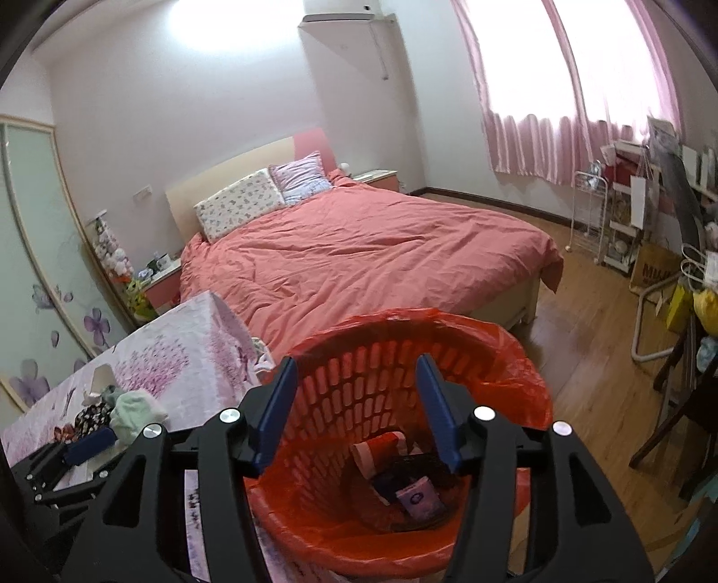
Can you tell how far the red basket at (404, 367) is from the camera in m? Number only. 0.35
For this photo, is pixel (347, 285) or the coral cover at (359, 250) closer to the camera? pixel (347, 285)
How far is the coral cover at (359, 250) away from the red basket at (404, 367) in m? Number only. 0.80
